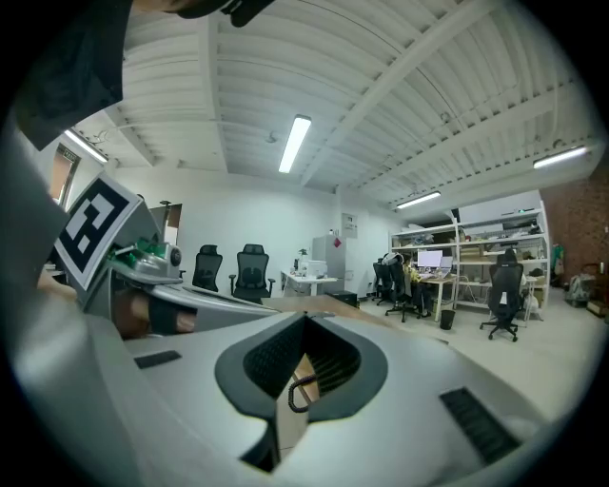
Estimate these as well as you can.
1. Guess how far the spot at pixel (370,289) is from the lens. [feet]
11.1 ft
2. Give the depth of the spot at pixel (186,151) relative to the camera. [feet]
6.5 ft
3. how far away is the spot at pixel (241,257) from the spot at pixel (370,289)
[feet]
10.3 ft
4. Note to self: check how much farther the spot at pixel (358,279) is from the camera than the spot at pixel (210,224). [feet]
2.7 ft
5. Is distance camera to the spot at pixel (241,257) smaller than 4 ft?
no
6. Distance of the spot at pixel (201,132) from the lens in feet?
5.3 ft
